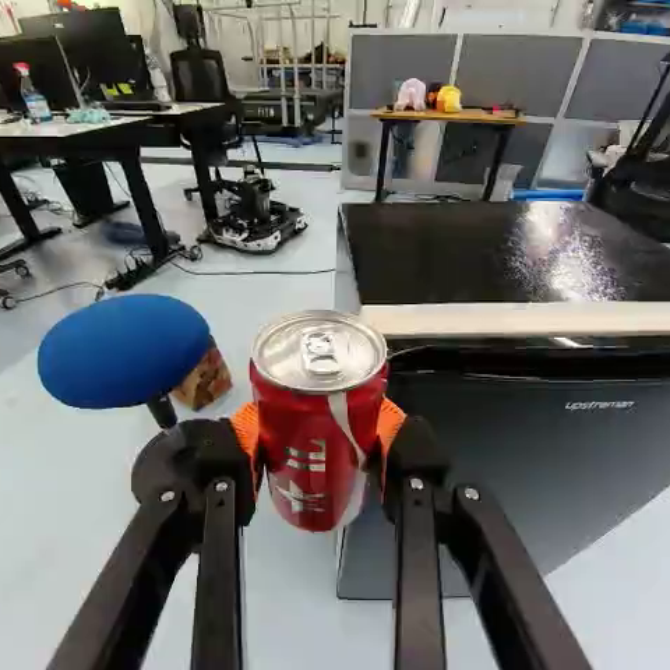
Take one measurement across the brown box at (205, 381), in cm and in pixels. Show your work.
True size ≈ 22.7 cm
Opposite edges: (188, 407), (223, 358)
Size in the image = √((223 - 188)² + (407 - 358)²) = 60 px
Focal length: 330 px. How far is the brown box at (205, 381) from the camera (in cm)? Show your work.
Distance from the camera = focal length · true size / size in the image = 330 · 22.7 / 60 = 124.8 cm
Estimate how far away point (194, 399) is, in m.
1.208
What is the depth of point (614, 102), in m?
2.328
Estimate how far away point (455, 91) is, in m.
2.307
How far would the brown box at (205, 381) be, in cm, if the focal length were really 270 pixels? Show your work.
Distance from the camera = focal length · true size / size in the image = 270 · 22.7 / 60 = 102.2 cm
